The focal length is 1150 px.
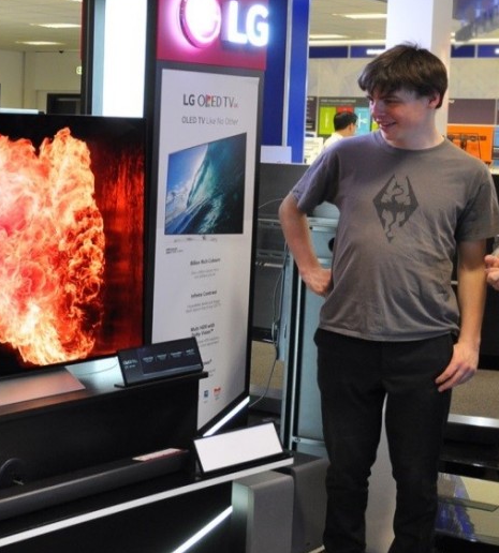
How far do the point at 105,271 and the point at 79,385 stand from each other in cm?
34

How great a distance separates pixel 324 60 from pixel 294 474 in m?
13.8

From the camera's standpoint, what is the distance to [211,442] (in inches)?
124

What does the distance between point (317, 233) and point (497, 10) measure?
27.6 ft

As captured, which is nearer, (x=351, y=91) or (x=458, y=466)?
(x=458, y=466)

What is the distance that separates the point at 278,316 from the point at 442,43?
46.2 inches

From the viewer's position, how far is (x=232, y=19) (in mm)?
3825

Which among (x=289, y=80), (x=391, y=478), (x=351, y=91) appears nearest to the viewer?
(x=391, y=478)

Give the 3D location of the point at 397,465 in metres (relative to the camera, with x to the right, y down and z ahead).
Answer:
(0.41, 0.53, 3.25)

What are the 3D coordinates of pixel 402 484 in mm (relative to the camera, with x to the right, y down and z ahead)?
(423, 579, 3250)

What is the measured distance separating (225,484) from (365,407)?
45cm

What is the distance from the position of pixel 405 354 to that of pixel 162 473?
0.72 meters

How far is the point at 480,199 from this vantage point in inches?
125

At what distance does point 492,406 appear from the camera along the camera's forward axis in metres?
6.30

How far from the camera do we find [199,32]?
3.66m

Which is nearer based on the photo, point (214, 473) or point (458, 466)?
point (214, 473)

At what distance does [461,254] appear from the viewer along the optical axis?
127 inches

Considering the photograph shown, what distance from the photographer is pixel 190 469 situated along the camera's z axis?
311cm

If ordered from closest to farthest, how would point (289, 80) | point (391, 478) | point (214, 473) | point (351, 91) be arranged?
point (214, 473) → point (391, 478) → point (289, 80) → point (351, 91)

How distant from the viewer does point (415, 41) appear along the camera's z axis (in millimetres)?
4043

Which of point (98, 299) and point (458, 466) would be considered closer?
point (98, 299)

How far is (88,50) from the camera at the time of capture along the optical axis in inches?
144

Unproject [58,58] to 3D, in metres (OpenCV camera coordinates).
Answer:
(-3.57, -4.09, 21.27)
